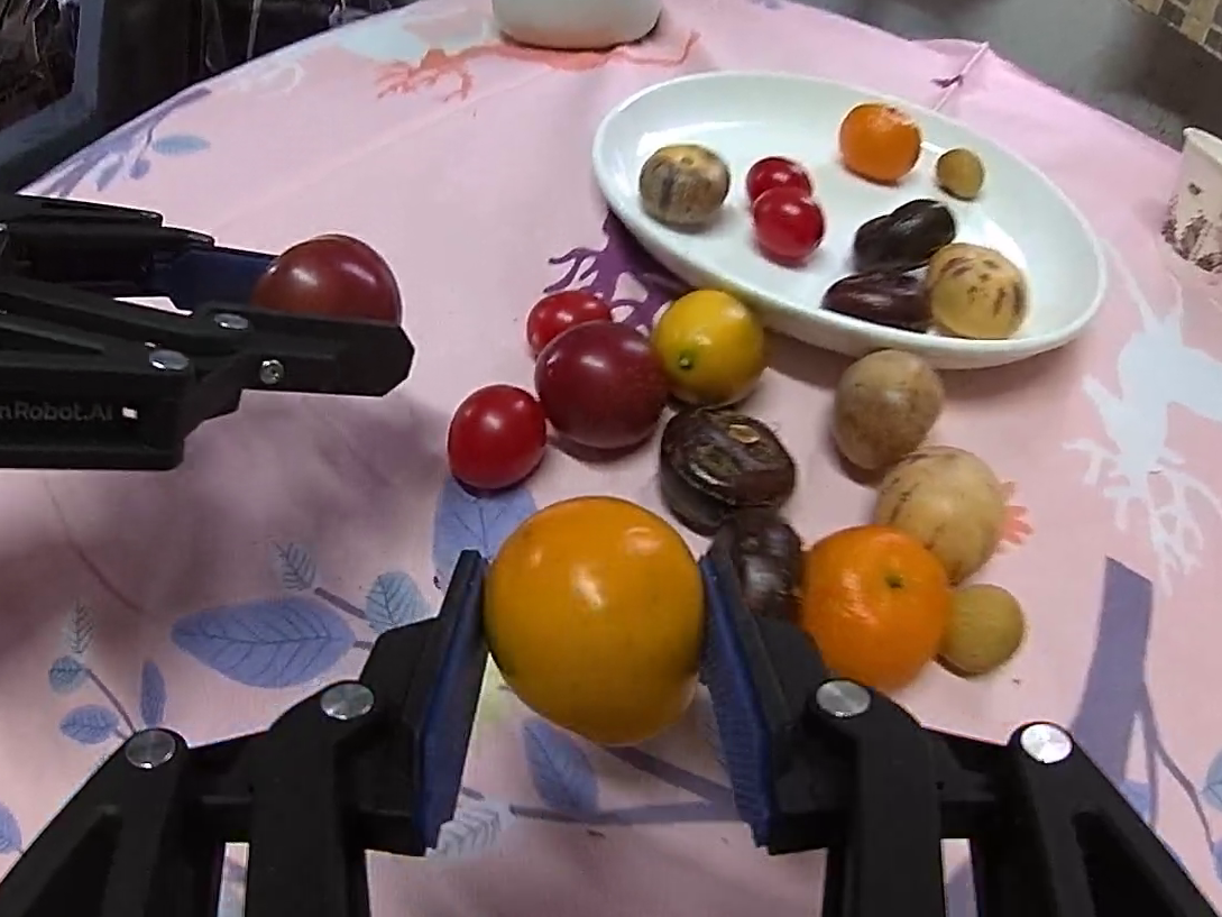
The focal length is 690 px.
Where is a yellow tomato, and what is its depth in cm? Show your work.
Pixel: (709, 348)
Opposite edges: (687, 294), (737, 401)
Span in pixels = sqrt((737 - 687)^2 + (401 - 294)^2) = 118 px
True span ≈ 3.8 cm
Depth = focal length * true span / span in pixels = 690 * 3.8 / 118 = 22.2 cm
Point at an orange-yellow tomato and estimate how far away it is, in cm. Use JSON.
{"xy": [594, 617], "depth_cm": 9.7}
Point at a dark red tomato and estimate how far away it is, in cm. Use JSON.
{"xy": [603, 384], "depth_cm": 20.2}
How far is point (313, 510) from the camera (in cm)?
20.3
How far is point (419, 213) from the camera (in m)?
0.318
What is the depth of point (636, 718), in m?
0.100
